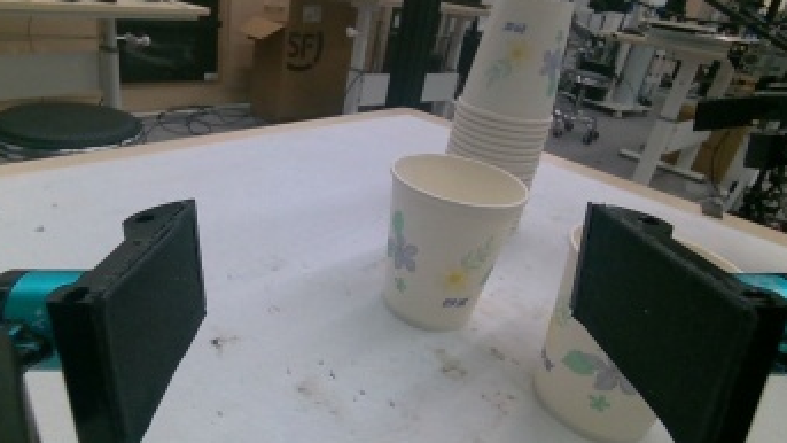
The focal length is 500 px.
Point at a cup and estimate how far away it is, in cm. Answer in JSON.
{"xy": [466, 212], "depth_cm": 23.3}
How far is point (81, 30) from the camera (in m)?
2.004
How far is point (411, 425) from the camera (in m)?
0.214
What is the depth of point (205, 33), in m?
2.797
